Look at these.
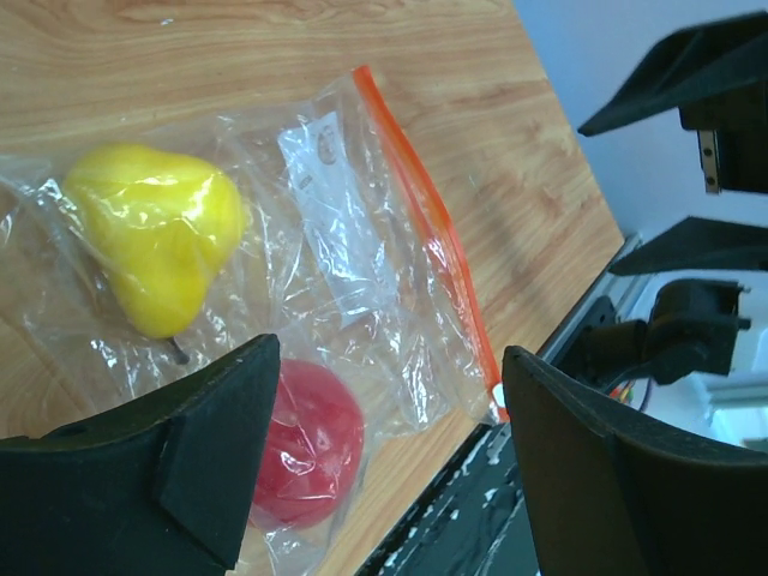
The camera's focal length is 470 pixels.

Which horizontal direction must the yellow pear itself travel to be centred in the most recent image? Right.
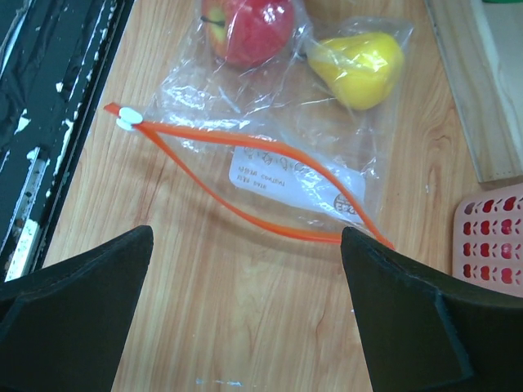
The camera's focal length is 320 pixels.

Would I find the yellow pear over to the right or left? Right.
